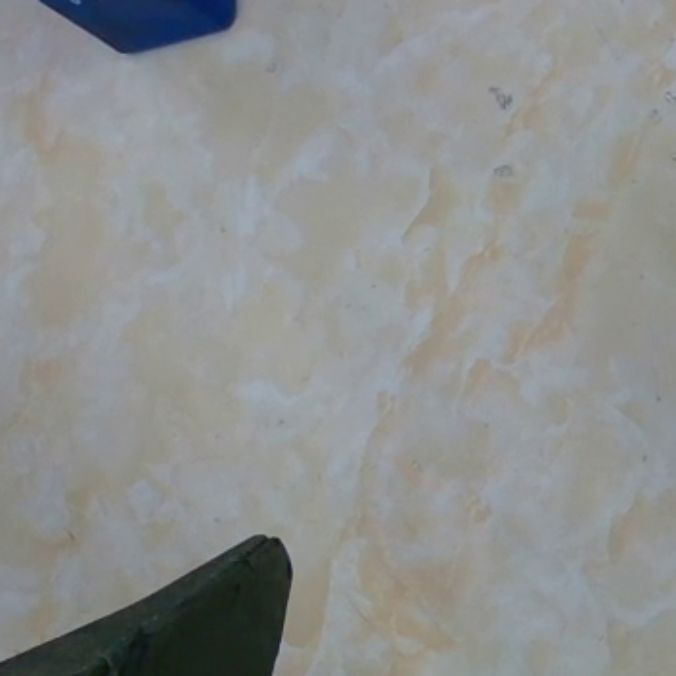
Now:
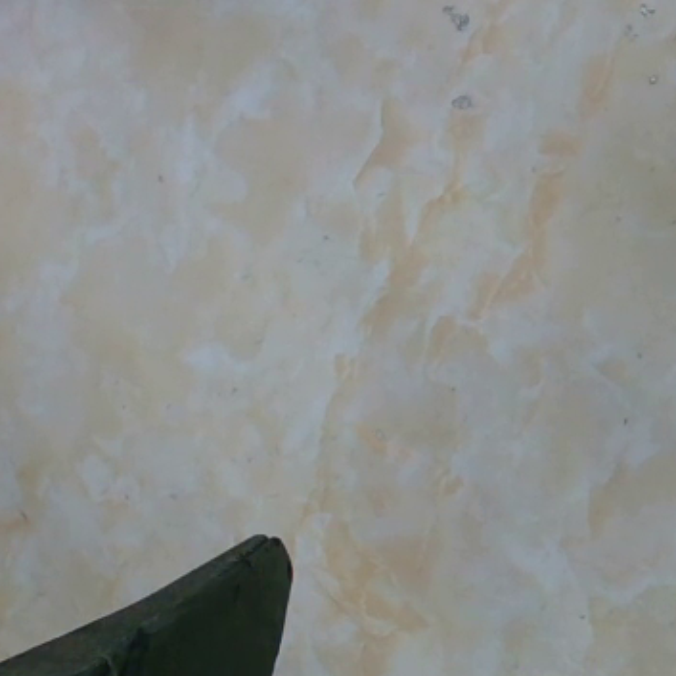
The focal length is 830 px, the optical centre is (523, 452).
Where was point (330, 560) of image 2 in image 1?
[363, 581]
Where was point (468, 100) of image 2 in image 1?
[509, 169]
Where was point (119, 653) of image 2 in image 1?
on the gripper
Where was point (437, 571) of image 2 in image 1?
[465, 593]
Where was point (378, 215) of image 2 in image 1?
[423, 267]
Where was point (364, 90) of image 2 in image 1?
[415, 158]
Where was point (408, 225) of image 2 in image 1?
[450, 277]
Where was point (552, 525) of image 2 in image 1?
[574, 552]
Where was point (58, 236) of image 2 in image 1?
[122, 278]
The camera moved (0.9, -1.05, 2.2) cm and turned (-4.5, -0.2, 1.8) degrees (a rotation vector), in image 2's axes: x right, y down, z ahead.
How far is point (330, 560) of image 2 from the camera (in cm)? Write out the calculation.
Same point in image 1: (363, 581)
Lens distortion: small
With the camera's turn undone = (363, 581) rotated by (4.5, 0.2, -1.8) degrees = (371, 520)
Disparity in x = 371 - 330 = 41 px
Pixels from centre = 371 - 523 = -152 px
Depth = (focal length · move right - pixels from centre · move ahead) / disparity = (830 · 0.9 - (-152) · 2.2) / 41 = (747 - (-334.4)) / 41 = 1081.4 / 41 = 26.4 cm
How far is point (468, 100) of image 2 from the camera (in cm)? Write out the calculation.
Same point in image 1: (509, 169)
Lens distortion: small
With the camera's turn undone = (509, 169) rotated by (4.5, 0.2, -1.8) degrees = (501, 95)
Disparity in x = 501 - 468 = 33 px
Pixels from centre = 501 - 523 = -22 px
Depth = (focal length · move right - pixels from centre · move ahead) / disparity = (830 · 0.9 - (-22) · 2.2) / 33 = (747 - (-48.4)) / 33 = 795.4 / 33 = 24.1 cm
